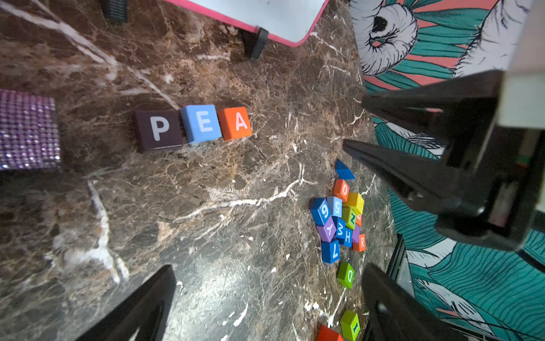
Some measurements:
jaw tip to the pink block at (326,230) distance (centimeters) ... 22.6
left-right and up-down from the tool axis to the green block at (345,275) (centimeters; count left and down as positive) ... (-13.3, 21.6)
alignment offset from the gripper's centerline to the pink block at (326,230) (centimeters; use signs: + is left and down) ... (-9.2, 13.0)
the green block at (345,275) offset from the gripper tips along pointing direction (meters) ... 0.150
